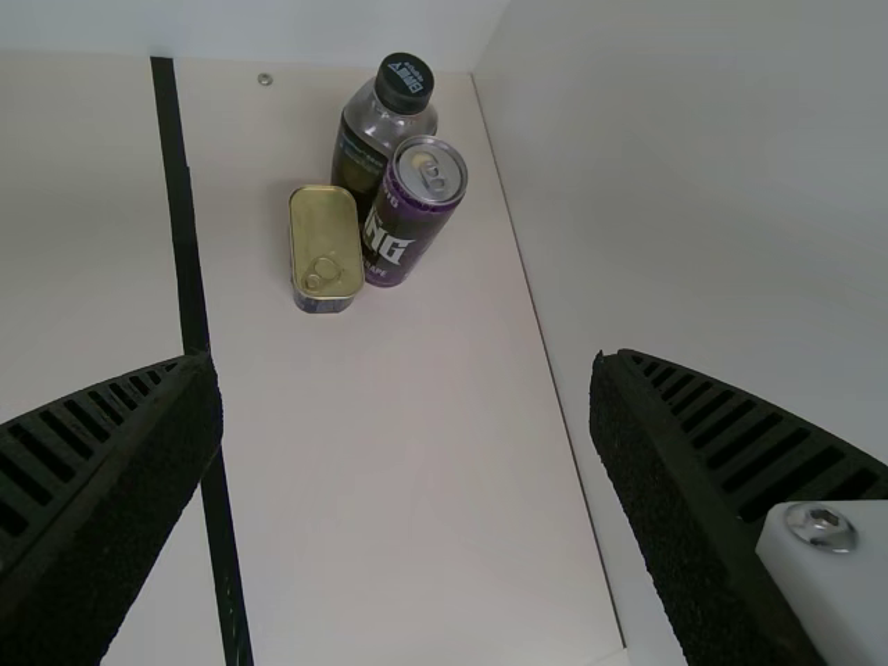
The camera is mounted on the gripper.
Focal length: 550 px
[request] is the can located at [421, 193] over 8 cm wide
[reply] Nope.
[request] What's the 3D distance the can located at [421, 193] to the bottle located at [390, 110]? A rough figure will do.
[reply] 7 cm.
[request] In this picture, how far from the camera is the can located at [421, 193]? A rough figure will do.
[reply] 37 cm.
